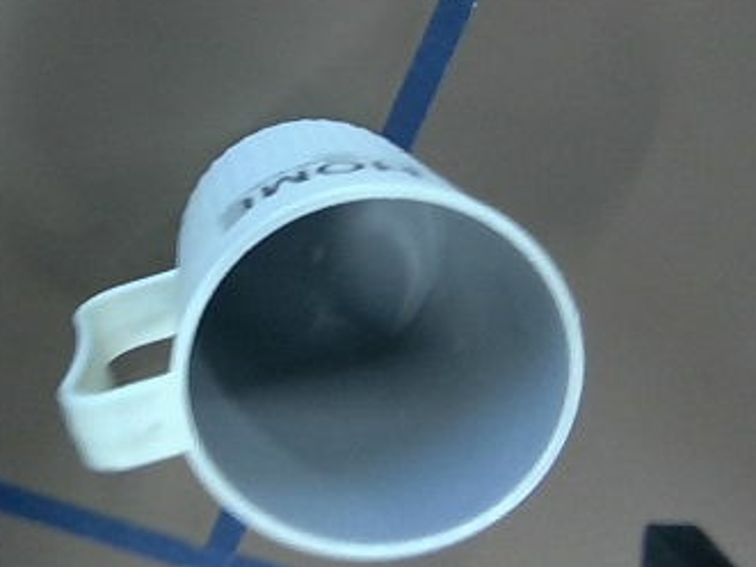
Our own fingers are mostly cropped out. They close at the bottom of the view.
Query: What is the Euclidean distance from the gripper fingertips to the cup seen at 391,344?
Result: about 14.4 cm
